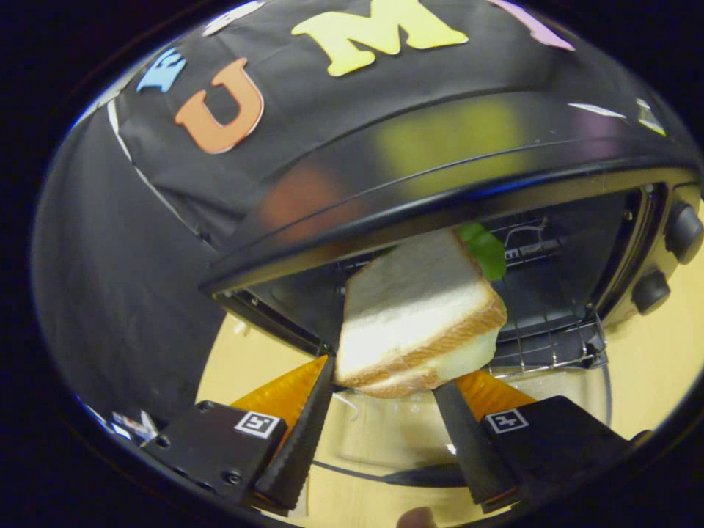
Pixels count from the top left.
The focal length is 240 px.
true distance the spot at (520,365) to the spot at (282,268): 0.203 metres
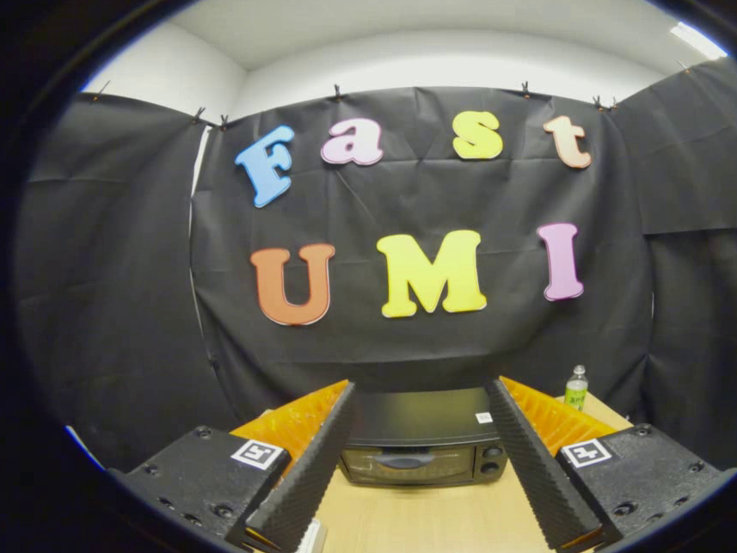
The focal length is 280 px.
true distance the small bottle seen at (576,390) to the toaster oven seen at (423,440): 0.434 metres
